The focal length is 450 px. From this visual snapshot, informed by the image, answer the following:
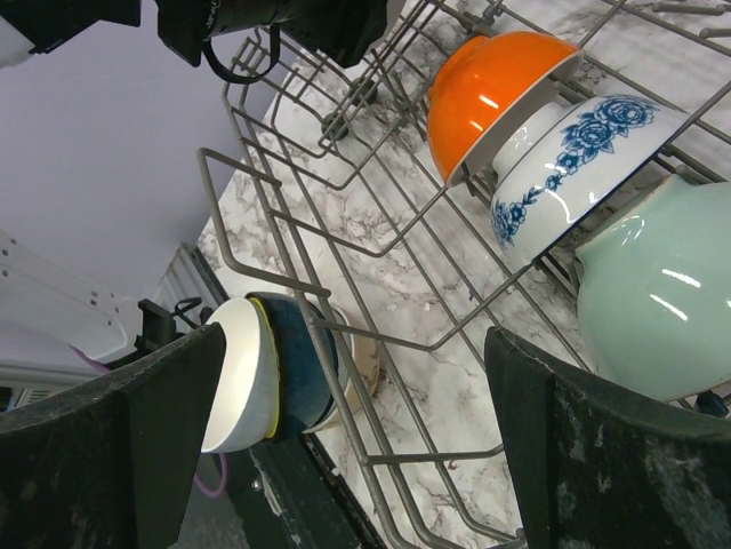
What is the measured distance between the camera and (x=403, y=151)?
485 mm

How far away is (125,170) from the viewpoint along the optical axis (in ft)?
2.292

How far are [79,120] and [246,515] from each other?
580 mm

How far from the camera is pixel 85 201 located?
69.0 centimetres

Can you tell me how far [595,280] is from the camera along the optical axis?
0.199 meters

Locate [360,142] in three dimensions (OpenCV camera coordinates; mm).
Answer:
(-10, -149, 492)

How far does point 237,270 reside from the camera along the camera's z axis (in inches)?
9.87

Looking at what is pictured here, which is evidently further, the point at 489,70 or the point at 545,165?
the point at 489,70

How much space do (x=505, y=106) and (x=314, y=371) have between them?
22.2 cm

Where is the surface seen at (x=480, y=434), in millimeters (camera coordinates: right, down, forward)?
(85, 119, 342)

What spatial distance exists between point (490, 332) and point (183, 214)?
748 millimetres

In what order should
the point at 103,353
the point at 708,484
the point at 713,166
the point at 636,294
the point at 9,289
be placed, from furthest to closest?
the point at 103,353 > the point at 9,289 > the point at 713,166 > the point at 636,294 > the point at 708,484

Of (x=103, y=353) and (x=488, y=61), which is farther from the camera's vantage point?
(x=103, y=353)

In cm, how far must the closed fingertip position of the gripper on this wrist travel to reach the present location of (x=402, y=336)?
27.3

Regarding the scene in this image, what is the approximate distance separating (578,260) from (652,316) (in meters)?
0.047

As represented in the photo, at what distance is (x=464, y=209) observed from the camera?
0.407 metres

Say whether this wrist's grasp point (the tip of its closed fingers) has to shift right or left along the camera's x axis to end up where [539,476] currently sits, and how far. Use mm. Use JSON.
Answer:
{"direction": "right", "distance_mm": 45}

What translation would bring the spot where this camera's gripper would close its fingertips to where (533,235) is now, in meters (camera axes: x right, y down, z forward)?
(0.088, -0.041, 0.074)

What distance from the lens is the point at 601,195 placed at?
19.8 centimetres

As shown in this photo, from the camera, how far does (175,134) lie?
2.330 feet

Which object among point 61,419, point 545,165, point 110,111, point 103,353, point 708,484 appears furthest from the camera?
point 110,111

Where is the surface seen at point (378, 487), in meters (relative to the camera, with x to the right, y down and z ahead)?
(0.004, 0.095, 0.203)

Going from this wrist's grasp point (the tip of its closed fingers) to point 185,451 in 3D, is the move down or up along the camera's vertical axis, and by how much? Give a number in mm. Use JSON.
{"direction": "down", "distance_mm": 27}

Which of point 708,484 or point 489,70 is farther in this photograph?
point 489,70

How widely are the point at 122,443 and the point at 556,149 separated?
8.27 inches

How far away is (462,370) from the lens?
36.7 centimetres

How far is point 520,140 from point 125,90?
0.630 metres
